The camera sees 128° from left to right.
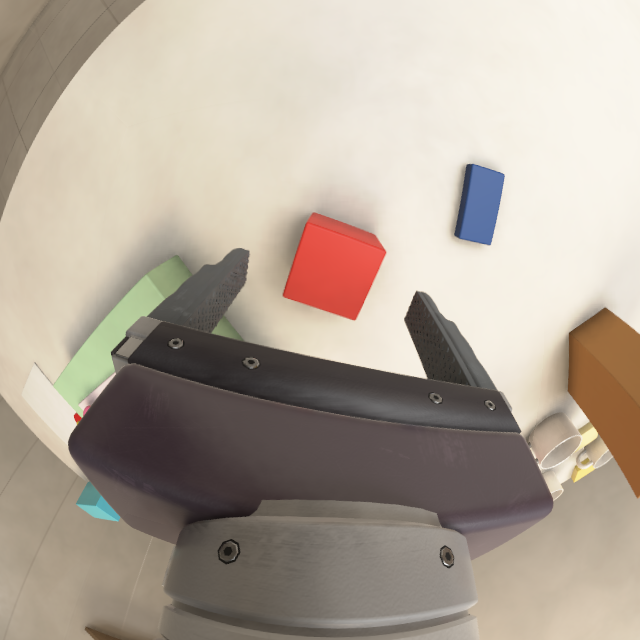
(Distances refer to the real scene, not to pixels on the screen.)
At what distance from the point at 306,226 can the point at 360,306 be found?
7.1 centimetres

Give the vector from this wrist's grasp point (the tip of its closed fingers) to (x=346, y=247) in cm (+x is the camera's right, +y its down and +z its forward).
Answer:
(1.1, -2.8, 0.8)

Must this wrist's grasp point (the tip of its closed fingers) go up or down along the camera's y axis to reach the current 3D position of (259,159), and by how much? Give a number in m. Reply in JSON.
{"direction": "up", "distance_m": 0.116}

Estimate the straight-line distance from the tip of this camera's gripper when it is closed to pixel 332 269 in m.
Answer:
0.021

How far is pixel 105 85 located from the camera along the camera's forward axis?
166mm

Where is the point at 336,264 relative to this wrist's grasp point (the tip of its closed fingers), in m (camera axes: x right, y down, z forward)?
(0.005, -0.017, 0.014)

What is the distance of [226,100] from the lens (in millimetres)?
189

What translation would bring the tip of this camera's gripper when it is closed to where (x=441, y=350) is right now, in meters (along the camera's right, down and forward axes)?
(0.053, 0.037, -0.053)

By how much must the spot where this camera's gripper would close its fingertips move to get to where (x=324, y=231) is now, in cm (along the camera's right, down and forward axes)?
(-0.4, -3.8, 0.3)

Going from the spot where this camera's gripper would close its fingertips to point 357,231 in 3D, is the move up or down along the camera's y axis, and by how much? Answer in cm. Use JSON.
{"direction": "up", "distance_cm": 4.9}

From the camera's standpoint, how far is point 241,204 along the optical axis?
236mm

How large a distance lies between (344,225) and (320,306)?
7.1 cm

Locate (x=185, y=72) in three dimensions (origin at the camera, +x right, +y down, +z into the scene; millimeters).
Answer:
(-124, -228, 172)

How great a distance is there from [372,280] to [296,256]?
0.057m

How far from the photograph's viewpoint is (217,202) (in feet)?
0.772

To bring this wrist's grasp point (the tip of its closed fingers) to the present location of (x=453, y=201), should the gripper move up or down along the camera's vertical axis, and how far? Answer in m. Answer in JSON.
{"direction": "up", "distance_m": 0.085}

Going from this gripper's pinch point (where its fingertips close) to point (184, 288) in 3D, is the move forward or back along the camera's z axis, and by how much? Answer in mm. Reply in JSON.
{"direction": "back", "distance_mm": 71}

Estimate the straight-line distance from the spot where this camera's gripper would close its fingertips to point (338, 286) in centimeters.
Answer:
2.3

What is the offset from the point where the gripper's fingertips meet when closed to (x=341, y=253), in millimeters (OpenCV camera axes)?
(8, -24, 10)

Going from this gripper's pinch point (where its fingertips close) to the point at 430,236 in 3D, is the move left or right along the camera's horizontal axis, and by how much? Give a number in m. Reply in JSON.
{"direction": "right", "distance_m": 0.094}
